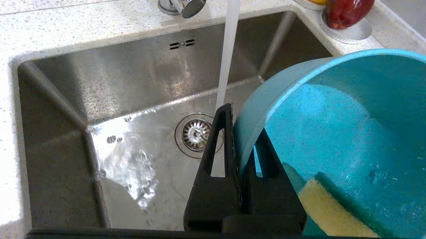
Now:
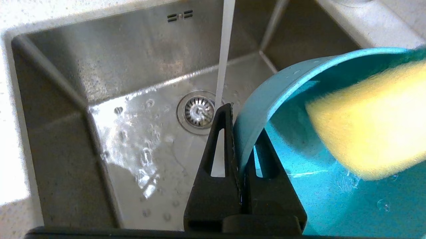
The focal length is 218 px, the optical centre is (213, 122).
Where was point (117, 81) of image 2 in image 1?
[118, 102]
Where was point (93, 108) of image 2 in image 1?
[92, 127]
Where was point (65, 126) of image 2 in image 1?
[63, 149]
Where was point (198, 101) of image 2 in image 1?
[196, 123]
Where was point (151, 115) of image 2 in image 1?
[149, 135]
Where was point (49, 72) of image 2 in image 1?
[51, 95]
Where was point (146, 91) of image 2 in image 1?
[146, 112]
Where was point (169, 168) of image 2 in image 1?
[164, 191]
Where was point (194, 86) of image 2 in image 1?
[193, 108]
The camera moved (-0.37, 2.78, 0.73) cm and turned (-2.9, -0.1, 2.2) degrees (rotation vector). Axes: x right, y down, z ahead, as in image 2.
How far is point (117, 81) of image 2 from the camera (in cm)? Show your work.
Match in image 1: (118, 102)
Lens distortion: small
Without the rotation = (118, 102) rotated by (2.9, 0.1, -2.2) degrees = (117, 95)
Parallax in y = 95 - 81 = 14 px
Pixels from centre = 95 - 122 = -27 px
Depth = (focal length · move down - pixels from centre · move ahead) / parallax = (218 · 2.78 - (-27) · 0.73) / 14 = (606.04 - (-19.71)) / 14 = 625.75 / 14 = 44.7 cm
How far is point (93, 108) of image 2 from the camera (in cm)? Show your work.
Match in image 1: (92, 127)
Lens distortion: small
Without the rotation = (92, 127) rotated by (2.9, 0.1, -2.2) degrees = (93, 121)
Parallax in y = 121 - 108 = 13 px
Pixels from centre = 121 - 122 = -1 px
Depth = (focal length · move down - pixels from centre · move ahead) / parallax = (218 · 2.78 - (-1) · 0.73) / 13 = (606.04 - (-0.73)) / 13 = 606.77 / 13 = 46.7 cm
